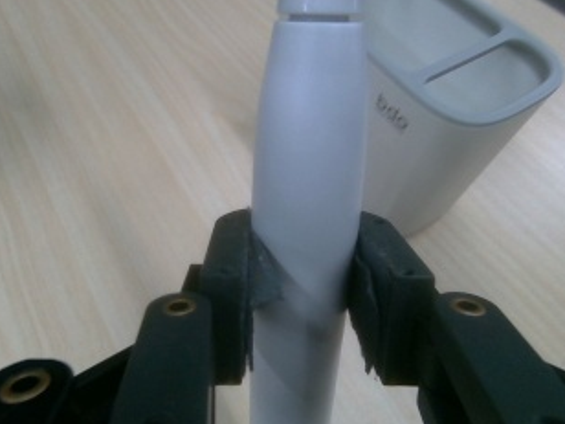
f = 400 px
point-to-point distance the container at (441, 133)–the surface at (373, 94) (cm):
3.9
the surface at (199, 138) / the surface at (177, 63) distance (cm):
8.4
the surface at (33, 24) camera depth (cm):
34.6
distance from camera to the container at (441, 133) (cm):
17.5
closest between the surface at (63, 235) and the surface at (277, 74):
surface at (277, 74)
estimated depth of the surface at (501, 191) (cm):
29.2
